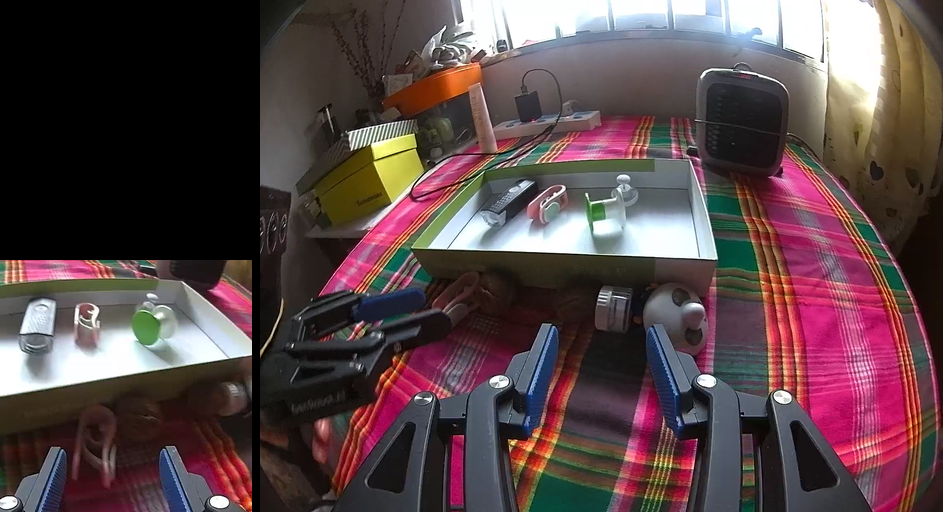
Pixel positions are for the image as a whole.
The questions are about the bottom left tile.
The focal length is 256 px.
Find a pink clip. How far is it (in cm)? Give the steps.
Pixel: (88, 322)
Endpoints: (73, 326), (100, 326)
Apparent span = 100 − 73 = 27 px
Physical span ≈ 2.3 cm
Depth = focal length × physical span ÷ apparent span = 256 × 2.3 ÷ 27 = 21.8 cm
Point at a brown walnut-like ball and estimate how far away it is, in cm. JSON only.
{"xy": [139, 413], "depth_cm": 15.0}
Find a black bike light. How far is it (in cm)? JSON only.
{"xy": [36, 328], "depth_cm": 19.0}
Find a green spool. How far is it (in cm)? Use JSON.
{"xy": [145, 328], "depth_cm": 22.9}
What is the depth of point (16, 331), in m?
0.22
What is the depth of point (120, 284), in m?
0.27
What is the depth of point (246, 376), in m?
0.20
